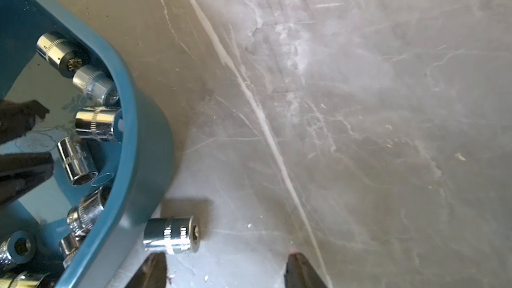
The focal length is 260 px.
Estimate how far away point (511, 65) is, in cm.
13.1
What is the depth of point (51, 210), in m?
0.166
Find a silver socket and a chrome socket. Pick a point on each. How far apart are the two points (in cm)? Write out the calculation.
Silver socket: pixel (170, 235), depth ≈ 13.4 cm
Chrome socket: pixel (97, 120), depth ≈ 14.8 cm
Gap across the image ≈ 7.0 cm
Depth gap = 14.8 − 13.4 = 1.4 cm
Total distance = √(gap across the image² + depth gap²) = √(7.0² + 1.4²) = 7.1 cm
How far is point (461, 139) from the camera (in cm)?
12.9
